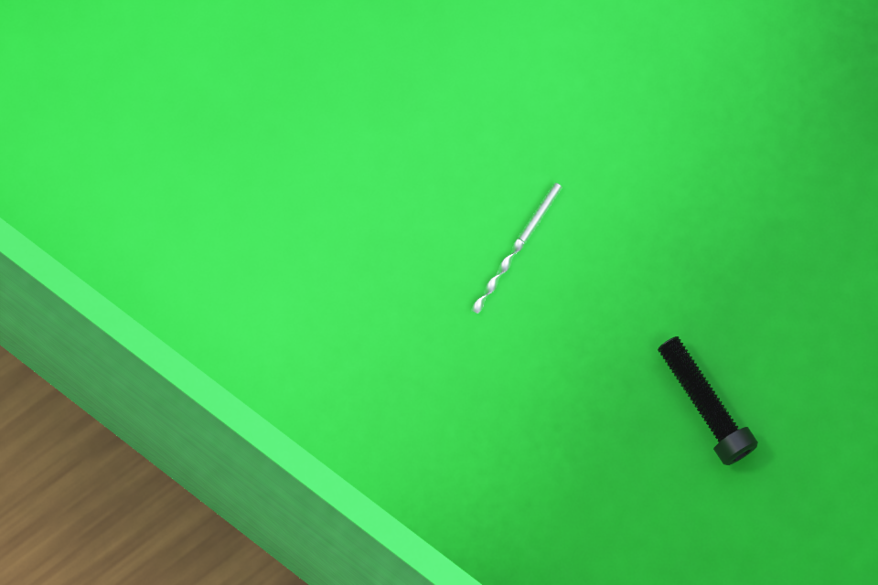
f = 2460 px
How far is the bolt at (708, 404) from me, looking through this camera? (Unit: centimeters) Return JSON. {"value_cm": 74.4}
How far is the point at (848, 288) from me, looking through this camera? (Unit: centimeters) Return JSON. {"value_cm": 76.2}
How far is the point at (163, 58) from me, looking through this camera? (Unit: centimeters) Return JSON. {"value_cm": 79.5}
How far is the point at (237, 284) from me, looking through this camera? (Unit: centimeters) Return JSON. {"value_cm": 77.2}
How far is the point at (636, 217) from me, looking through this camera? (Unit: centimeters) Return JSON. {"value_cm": 77.2}
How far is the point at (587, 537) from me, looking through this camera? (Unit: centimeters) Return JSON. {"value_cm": 74.3}
